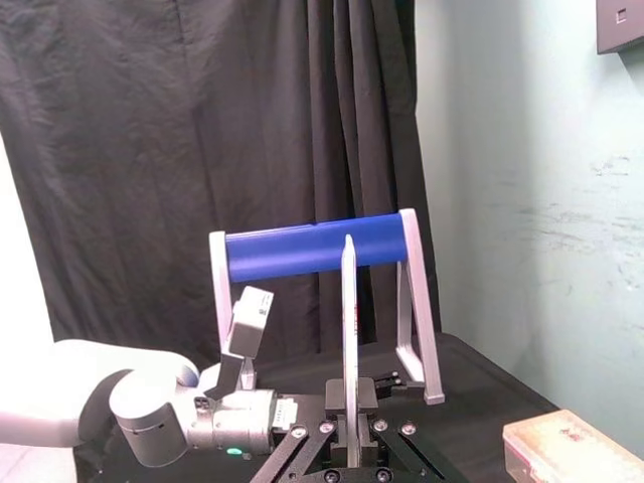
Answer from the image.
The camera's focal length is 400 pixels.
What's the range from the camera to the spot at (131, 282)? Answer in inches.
50.5 in.
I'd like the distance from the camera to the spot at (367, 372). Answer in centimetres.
67.6 cm.
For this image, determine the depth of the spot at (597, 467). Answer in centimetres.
36.0 cm.
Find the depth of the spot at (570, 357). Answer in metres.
0.858 m.
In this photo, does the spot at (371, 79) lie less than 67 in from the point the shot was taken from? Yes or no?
Yes.
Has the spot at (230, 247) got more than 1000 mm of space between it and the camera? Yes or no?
No.
